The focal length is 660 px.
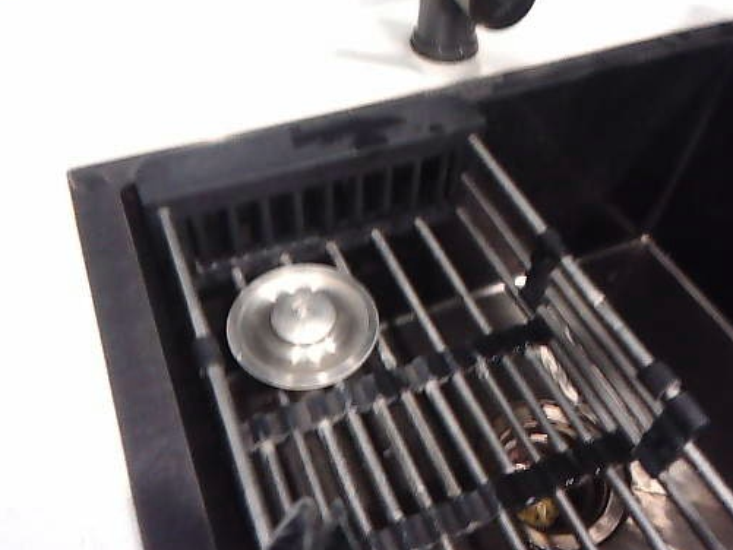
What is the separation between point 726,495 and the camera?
0.29m

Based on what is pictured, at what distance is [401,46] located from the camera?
47.2 cm

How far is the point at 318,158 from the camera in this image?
0.38 meters

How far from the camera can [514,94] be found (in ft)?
1.43

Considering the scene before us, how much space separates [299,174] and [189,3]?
0.523 feet

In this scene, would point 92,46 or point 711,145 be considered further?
point 711,145

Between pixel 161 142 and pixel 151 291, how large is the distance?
0.374ft

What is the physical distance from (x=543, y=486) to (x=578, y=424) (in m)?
0.04

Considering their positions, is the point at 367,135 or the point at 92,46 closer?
the point at 367,135

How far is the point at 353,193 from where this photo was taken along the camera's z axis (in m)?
0.42

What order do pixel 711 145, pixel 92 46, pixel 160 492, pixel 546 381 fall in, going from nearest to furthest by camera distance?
pixel 160 492 → pixel 546 381 → pixel 92 46 → pixel 711 145

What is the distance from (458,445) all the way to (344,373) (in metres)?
0.07

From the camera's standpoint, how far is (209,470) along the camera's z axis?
0.913ft

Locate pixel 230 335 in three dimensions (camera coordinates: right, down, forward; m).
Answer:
(-0.076, 0.034, 0.374)

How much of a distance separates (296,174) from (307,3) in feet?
0.55

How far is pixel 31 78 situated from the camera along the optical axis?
43.3 centimetres

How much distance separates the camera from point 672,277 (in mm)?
598

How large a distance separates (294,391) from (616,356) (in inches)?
6.72

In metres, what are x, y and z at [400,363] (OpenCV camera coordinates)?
(0.020, 0.052, 0.393)

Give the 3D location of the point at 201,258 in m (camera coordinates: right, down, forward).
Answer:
(-0.101, -0.010, 0.407)

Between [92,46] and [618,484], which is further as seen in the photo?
[92,46]

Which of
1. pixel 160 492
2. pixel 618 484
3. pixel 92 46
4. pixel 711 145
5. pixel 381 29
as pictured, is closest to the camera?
pixel 160 492

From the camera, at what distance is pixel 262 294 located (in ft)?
1.29
